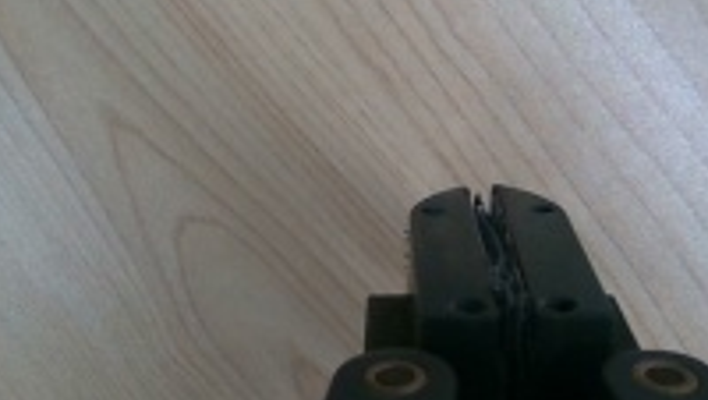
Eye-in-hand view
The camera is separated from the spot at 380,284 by 177 mm.
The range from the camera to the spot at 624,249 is 168 mm.
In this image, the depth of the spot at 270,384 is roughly 183 mm.
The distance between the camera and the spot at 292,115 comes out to 178 mm.
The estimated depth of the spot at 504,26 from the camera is 169 mm.
